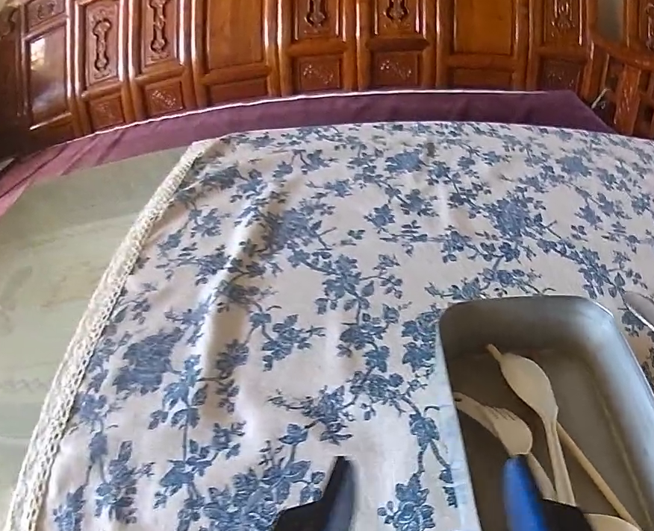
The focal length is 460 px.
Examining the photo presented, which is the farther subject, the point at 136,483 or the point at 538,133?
the point at 538,133

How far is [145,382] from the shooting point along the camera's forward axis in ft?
1.105

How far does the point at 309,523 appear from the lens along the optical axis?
9.0 centimetres

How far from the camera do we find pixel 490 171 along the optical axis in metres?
0.544

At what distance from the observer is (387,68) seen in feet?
4.074

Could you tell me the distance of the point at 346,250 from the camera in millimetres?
429

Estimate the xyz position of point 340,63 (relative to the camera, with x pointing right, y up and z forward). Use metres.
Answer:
(0.012, 0.587, 1.247)

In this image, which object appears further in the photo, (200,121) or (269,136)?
(200,121)

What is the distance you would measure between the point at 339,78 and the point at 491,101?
434mm

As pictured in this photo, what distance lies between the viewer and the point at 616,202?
476 millimetres

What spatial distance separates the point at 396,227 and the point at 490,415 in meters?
0.249

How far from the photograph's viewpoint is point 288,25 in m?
1.214

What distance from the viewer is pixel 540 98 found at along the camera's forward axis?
113.7cm

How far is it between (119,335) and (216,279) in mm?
103

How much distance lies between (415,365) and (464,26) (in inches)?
46.51

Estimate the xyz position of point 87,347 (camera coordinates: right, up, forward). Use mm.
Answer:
(-222, -62, 375)

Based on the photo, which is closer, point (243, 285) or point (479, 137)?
point (243, 285)
